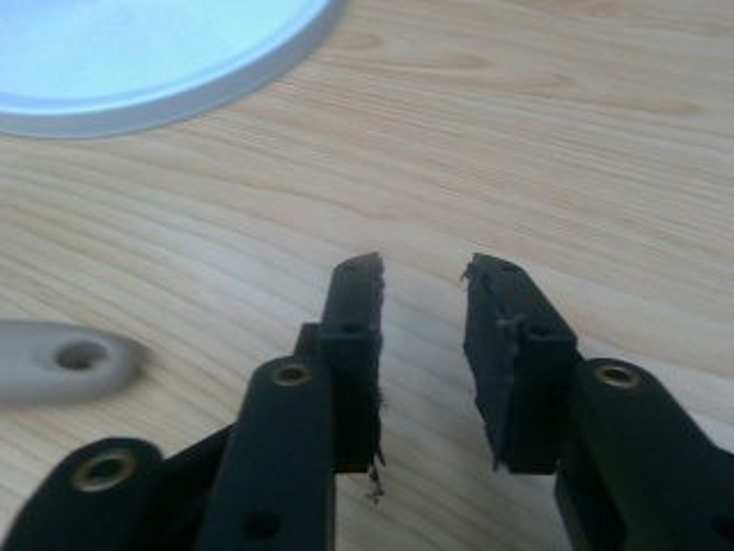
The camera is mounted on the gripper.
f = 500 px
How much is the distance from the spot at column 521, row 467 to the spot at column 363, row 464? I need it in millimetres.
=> roughly 26 millimetres
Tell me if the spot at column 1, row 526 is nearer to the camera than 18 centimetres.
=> yes
